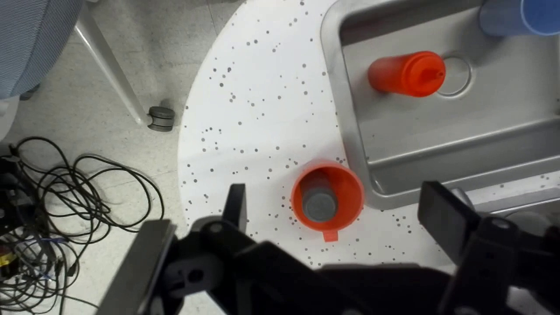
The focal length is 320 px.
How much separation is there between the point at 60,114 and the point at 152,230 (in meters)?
0.964

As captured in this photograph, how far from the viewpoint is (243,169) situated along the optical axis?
0.286m

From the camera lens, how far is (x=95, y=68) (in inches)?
33.09

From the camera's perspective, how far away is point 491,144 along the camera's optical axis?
0.993 ft

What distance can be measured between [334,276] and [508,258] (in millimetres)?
51

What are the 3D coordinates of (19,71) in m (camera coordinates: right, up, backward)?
(-0.312, 0.104, -0.385)

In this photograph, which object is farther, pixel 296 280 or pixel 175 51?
pixel 175 51

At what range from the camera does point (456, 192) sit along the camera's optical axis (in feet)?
0.804

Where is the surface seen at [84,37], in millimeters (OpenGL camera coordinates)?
(-374, 229, -614)

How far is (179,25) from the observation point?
800 mm

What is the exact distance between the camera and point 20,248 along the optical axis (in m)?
0.956

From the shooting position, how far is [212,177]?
0.289 metres

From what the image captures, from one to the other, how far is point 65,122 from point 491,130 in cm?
98.0

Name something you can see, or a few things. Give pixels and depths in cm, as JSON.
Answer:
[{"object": "red bottle", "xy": [404, 74], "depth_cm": 23.3}, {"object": "grey block", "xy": [320, 207], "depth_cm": 22.7}, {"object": "orange cup", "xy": [348, 192], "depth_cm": 24.3}, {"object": "grey sink basin", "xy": [350, 122], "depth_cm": 25.9}]

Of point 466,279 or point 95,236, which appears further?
point 95,236

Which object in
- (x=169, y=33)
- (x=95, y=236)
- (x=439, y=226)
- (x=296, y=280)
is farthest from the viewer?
(x=95, y=236)

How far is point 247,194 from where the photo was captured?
0.955 feet

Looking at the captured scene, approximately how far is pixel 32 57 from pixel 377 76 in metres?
0.392
